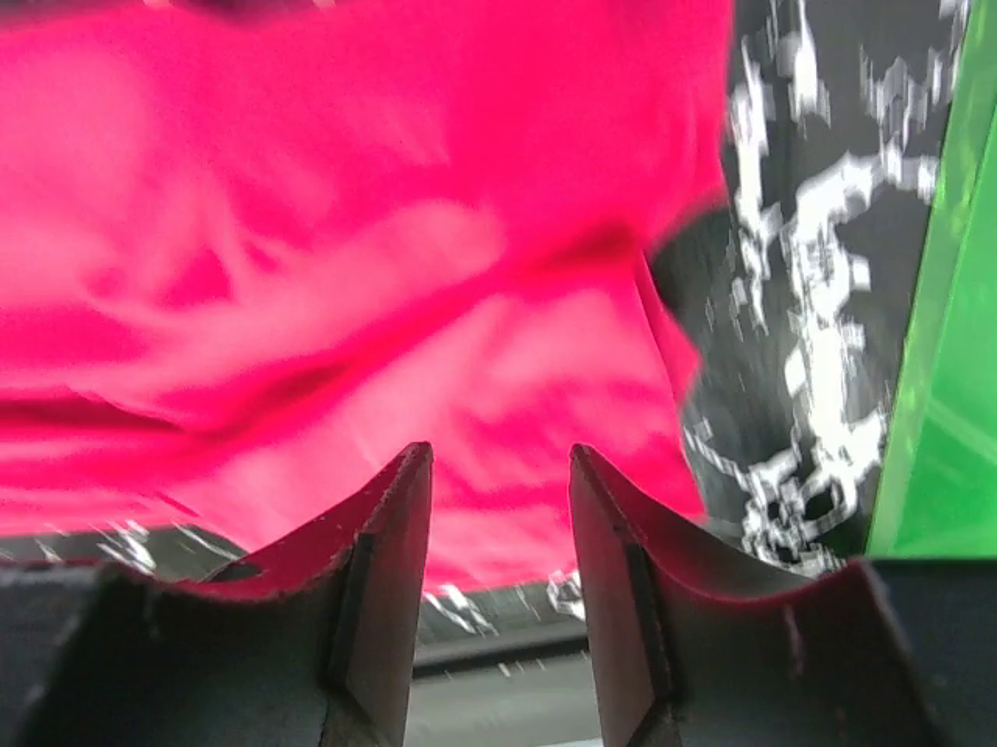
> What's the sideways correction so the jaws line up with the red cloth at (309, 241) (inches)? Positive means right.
-2.1
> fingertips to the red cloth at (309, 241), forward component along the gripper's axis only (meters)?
0.062
